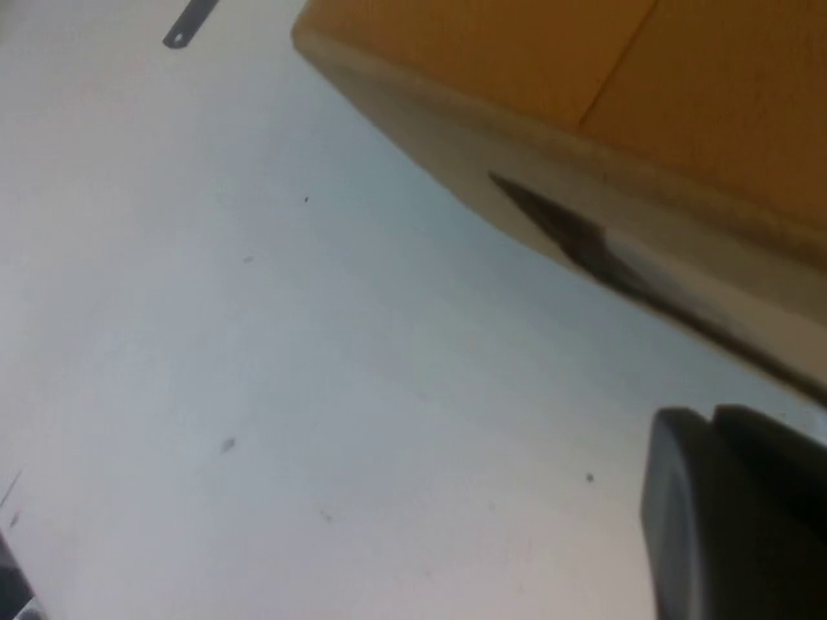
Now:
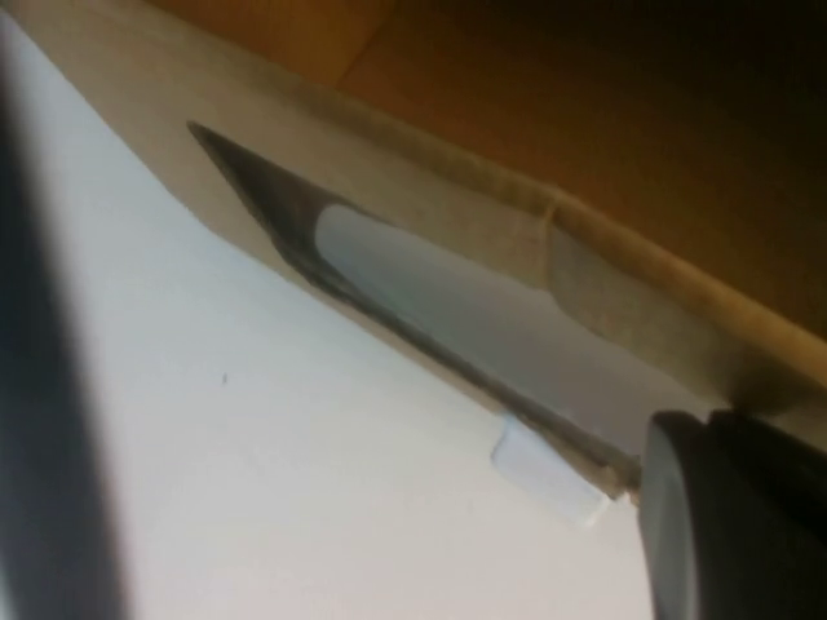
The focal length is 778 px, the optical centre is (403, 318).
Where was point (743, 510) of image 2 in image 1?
on the gripper
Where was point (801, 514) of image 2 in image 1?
on the gripper
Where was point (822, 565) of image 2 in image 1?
on the gripper
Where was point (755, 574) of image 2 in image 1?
on the gripper
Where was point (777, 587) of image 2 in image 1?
on the gripper
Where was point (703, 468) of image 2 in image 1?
on the gripper
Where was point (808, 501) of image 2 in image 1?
on the gripper
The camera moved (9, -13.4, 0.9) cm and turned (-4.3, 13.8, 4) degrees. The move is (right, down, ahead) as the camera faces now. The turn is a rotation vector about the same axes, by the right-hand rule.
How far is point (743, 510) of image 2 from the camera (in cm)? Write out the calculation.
In image 1: it moves with the camera, so can't triangulate
Depth: about 8.3 cm
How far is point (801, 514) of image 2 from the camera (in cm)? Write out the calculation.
In image 1: it moves with the camera, so can't triangulate
Depth: about 8.5 cm
